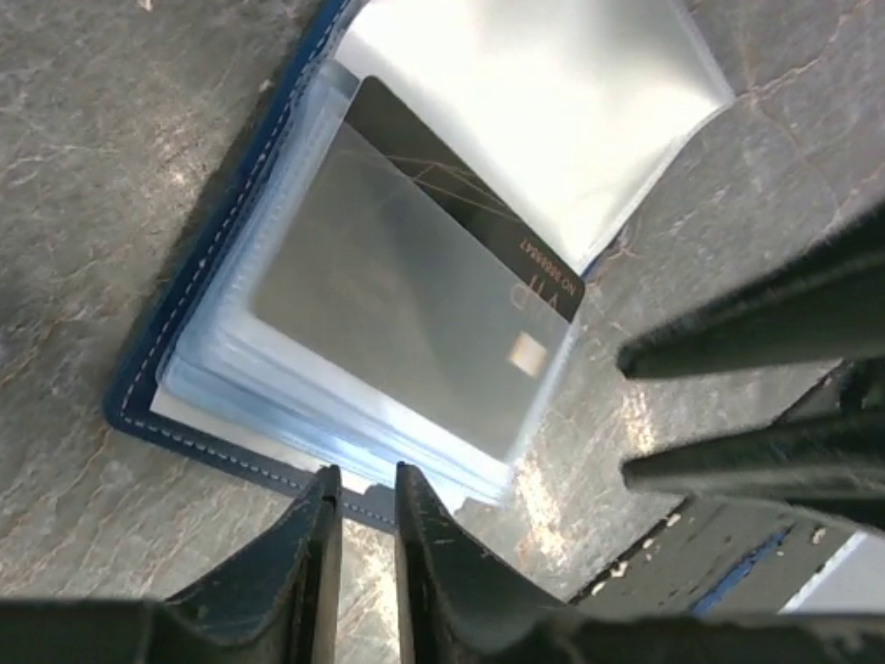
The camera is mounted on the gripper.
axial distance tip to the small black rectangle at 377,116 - 5 centimeters
